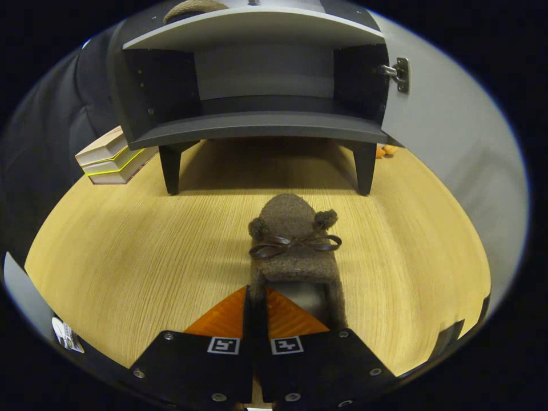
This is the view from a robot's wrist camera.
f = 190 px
Of the cabinet seen at x=258, y=85 and the table seen at x=127, y=257, the one with the larger depth is the cabinet.
The spot at x=146, y=149 sits 36 cm from the camera.
Measured in 3D, the distance from the table seen at x=127, y=257 to the cabinet seen at x=258, y=85 is 47 cm.
The segment joining the spot at x=237, y=87 and the spot at x=107, y=197 has a length of 41 cm.
Looking through the camera, the spot at x=107, y=197 is about 27 cm away.
The spot at x=307, y=79 lies at roughly 34 cm from the camera.
Seen from the camera, the spot at x=193, y=91 lies further off than the spot at x=292, y=109 by about 8 cm.
